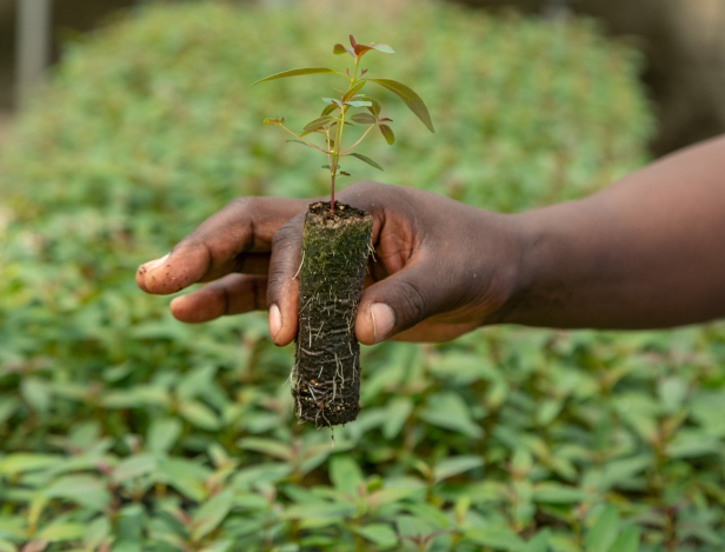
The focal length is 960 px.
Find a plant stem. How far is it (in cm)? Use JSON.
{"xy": [339, 139], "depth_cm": 41.3}
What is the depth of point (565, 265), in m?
0.52
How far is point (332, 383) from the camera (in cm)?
43.3
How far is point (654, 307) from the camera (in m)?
0.56
